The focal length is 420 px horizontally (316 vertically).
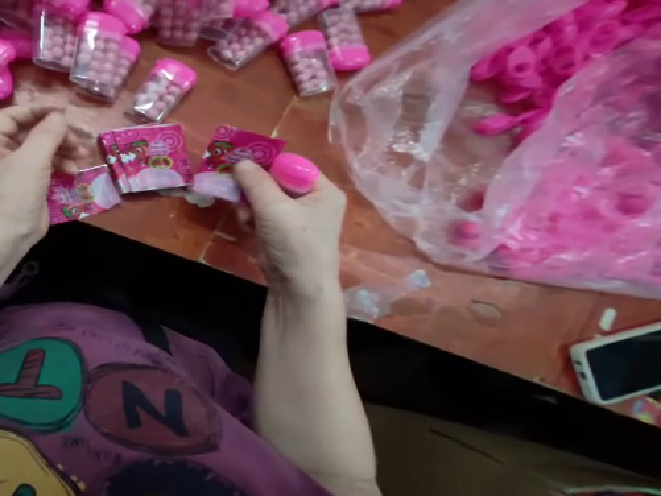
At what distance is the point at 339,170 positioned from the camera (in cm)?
46.3

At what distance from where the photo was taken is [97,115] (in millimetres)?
336

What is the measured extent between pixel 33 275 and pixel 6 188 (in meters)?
0.23

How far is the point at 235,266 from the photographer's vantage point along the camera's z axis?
1.292 ft

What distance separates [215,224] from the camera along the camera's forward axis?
39.4cm

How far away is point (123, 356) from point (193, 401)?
0.208 ft

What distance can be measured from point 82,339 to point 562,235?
18.52 inches

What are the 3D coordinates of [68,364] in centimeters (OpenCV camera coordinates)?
(-14.9, 9.8, 22.2)

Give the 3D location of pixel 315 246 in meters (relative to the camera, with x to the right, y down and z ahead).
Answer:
(-0.009, -0.002, 0.330)

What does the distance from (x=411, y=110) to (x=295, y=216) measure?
0.817ft

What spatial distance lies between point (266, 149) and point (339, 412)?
25.7 centimetres

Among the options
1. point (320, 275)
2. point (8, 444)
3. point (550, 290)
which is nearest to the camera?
point (8, 444)

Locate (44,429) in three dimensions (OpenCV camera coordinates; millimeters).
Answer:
(-129, 122, 170)

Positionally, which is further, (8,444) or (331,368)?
(331,368)

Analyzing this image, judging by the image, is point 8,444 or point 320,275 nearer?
point 8,444

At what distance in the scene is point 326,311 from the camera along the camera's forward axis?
0.34m

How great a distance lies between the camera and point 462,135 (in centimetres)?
55.9

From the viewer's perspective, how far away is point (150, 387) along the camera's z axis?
10.59 inches

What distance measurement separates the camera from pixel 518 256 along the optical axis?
544 mm

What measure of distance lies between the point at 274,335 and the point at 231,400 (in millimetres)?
128

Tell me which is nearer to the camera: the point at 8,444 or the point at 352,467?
the point at 8,444

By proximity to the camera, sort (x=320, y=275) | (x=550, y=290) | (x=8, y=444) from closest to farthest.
(x=8, y=444) < (x=320, y=275) < (x=550, y=290)

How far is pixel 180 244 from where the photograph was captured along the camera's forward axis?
0.36 metres
